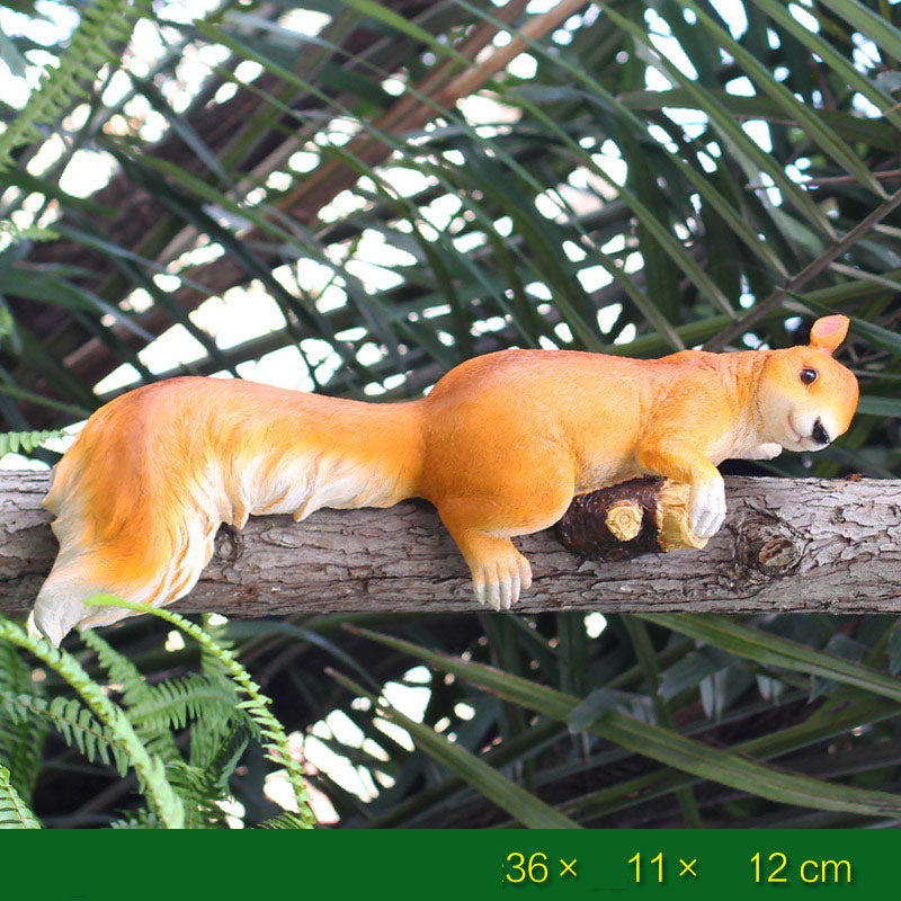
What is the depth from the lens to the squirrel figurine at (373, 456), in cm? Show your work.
Edges: (41, 502), (850, 424)
Physical size parallel to the image plane ≈ 33.3 cm
Size in the image = √((850 - 41)² + (502 - 424)²) = 813 px
Focal length ≈ 7530 px
Distance = focal length · physical size / size in the image = 7530 · 33.3 / 813 = 308.4 cm
